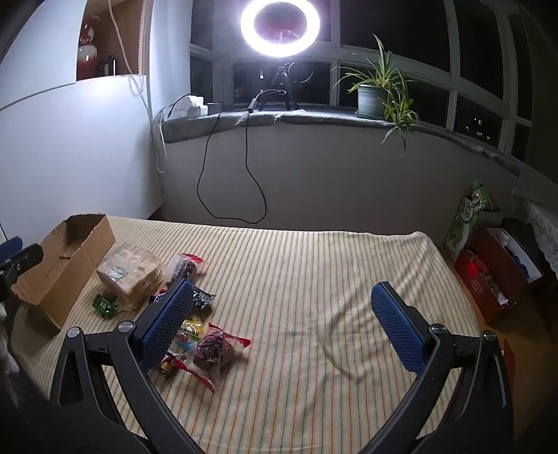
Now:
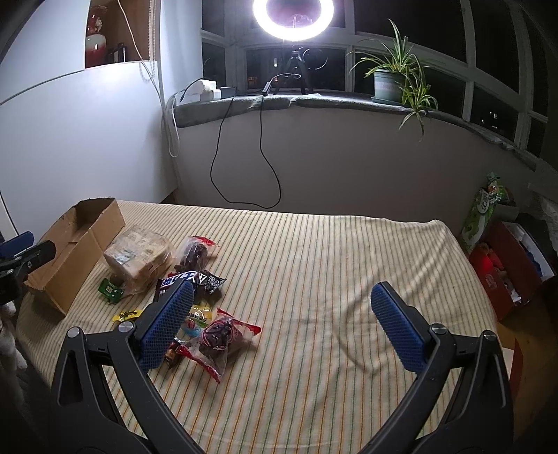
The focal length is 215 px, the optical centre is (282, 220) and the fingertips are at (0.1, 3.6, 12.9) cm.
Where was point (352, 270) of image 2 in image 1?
[335, 284]
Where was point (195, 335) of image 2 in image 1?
[189, 348]
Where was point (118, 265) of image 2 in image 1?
[111, 282]
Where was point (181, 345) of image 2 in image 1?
[176, 358]
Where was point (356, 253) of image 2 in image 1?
[340, 267]
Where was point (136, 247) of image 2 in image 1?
[128, 264]
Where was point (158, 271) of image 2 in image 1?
[150, 287]
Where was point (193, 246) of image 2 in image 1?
[183, 263]
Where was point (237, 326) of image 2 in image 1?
[228, 339]
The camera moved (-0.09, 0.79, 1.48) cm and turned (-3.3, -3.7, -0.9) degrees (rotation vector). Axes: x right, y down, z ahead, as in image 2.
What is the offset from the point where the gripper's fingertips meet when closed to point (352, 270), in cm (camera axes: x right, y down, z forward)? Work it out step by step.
In image 1: (335, 284)
Lens distortion: small
Corrected for the turn = (335, 284) rotated by (3.3, 3.7, 0.9) degrees = (348, 273)
Shift in x = 348 - 352 = -4 px, too small to triangulate
Depth ≈ 26.8 cm
Right of the camera ≈ 9.3 cm
Down from the camera ≈ 6.5 cm
Offset = (right, down, depth) - fingertips = (9.3, 6.5, 26.8) - (0.1, 3.6, 12.9) = (9.2, 2.9, 13.9) cm
Between the fingers? no
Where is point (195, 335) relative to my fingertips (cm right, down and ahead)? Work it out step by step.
In image 1: (189, 348)
Lens distortion: too large to triangulate
Depth ≈ 18.8 cm
Right of the camera ≈ -9.0 cm
Down from the camera ≈ 11.9 cm
Offset = (right, down, depth) - fingertips = (-9.0, 11.9, 18.8) - (0.1, 3.6, 12.9) = (-9.1, 8.3, 5.9) cm
Between the fingers? no
